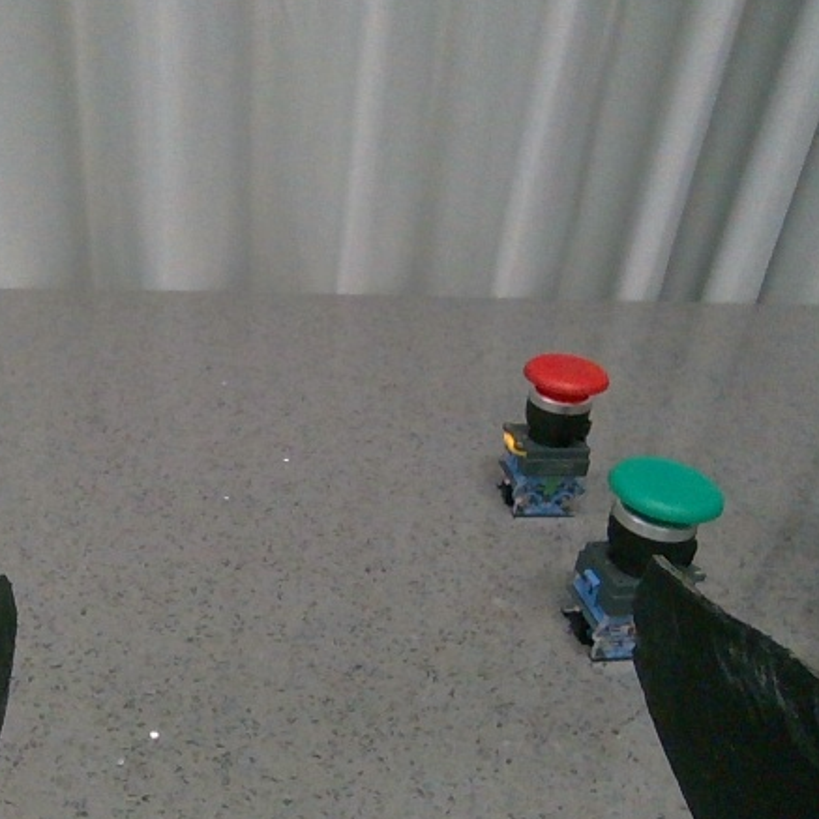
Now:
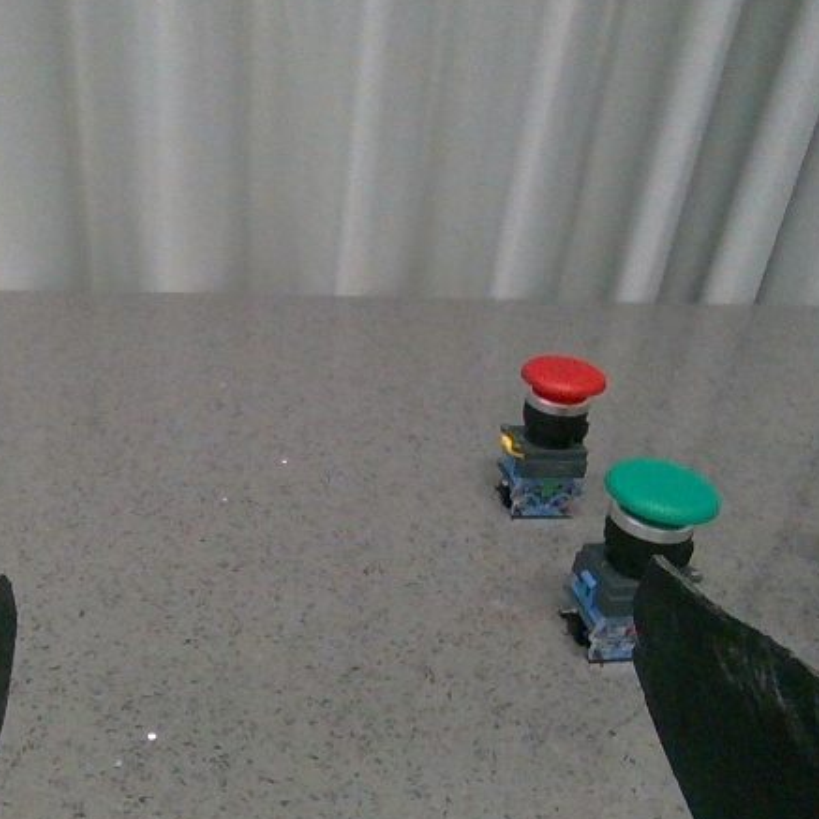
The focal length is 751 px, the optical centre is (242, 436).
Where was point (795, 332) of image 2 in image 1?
[797, 331]
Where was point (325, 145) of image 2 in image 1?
[326, 143]
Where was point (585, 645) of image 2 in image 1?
[588, 644]
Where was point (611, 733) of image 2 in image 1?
[614, 732]
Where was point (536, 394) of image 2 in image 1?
[539, 392]
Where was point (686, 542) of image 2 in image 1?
[690, 540]
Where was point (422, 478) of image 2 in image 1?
[424, 477]
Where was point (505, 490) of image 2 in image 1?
[507, 488]
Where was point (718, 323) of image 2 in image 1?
[720, 321]
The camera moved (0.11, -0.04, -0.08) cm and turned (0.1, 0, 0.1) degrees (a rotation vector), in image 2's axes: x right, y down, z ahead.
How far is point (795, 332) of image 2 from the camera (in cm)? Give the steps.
Same point in image 1: (797, 331)
Lens distortion: small
Without the rotation = (797, 331) rotated by (-0.1, 0, -0.1) degrees = (797, 331)
Disparity in x = 797 - 795 = 2 px, too small to triangulate
Depth ~ 62.0 cm
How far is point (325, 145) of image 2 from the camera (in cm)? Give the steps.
Same point in image 1: (326, 143)
Lens distortion: small
Without the rotation = (326, 143) rotated by (-0.1, 0, -0.1) degrees = (325, 144)
Disparity in y = 144 - 145 = -1 px, too small to triangulate
Depth ~ 63.4 cm
